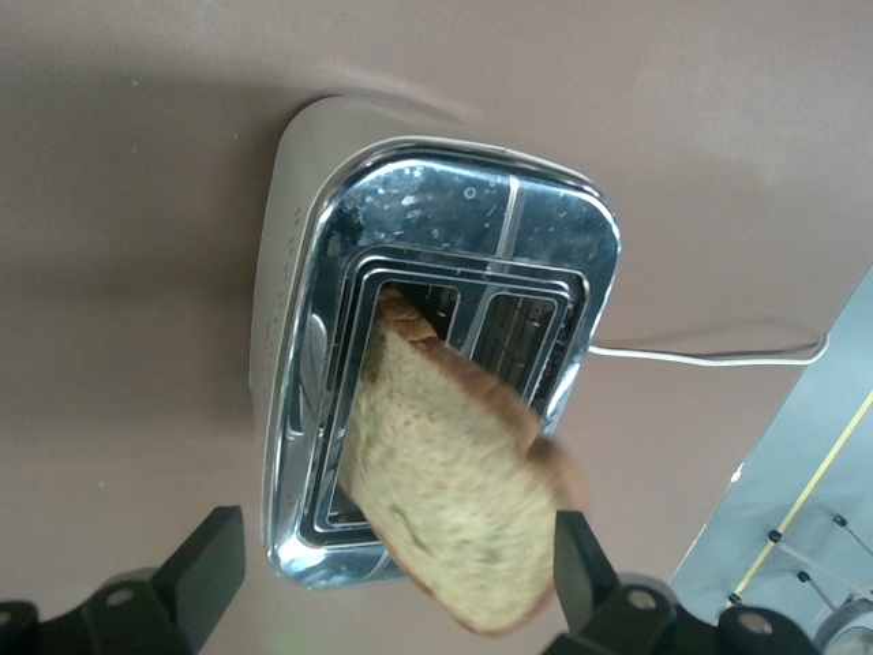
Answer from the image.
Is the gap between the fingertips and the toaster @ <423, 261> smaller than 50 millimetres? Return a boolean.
false
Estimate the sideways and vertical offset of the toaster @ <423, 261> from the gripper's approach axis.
5 millimetres to the right, 81 millimetres up
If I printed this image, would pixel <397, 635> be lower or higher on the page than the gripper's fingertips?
lower
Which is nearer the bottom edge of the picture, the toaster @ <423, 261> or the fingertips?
the fingertips
